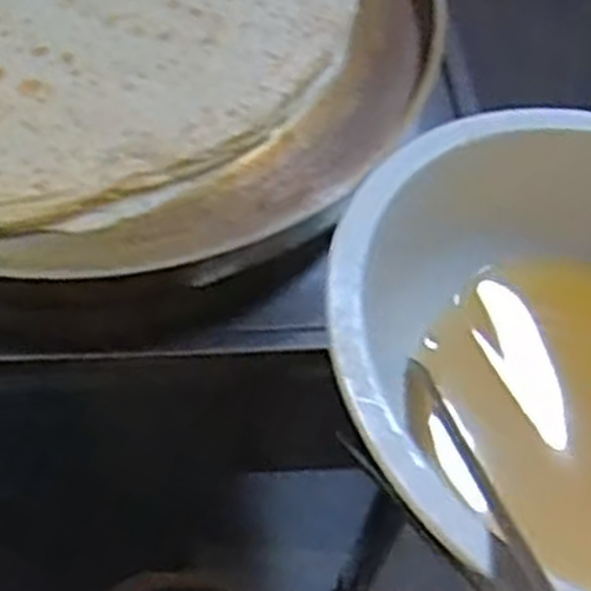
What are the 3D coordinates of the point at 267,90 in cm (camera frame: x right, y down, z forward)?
(-2.2, -16.0, 73.5)

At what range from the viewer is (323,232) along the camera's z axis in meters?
0.67

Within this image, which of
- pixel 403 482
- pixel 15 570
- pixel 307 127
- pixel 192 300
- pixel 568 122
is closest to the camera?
pixel 403 482

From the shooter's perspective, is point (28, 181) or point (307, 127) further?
point (307, 127)

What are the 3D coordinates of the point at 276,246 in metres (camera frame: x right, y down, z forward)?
(-0.013, -0.035, 0.671)

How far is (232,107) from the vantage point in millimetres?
718

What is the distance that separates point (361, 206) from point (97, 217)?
12.16 inches

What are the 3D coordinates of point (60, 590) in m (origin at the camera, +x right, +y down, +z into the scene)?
(-0.248, 0.309, 1.017)

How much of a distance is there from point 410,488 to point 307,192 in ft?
1.32

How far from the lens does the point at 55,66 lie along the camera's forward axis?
2.379 ft

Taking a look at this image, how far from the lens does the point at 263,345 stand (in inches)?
26.60

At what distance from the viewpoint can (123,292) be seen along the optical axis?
645 millimetres

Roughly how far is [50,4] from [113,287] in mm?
280

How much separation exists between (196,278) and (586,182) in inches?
10.89

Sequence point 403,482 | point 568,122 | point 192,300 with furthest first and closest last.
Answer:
point 192,300, point 568,122, point 403,482

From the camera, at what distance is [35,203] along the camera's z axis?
65.8cm

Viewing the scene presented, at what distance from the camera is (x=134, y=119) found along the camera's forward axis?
0.70 m

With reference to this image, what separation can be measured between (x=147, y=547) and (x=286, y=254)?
45.8 centimetres

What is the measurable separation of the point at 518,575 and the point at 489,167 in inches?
8.49

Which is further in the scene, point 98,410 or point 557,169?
point 98,410

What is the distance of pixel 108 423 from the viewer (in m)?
0.74

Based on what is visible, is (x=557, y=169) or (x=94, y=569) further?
(x=94, y=569)

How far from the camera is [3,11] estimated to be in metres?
0.76
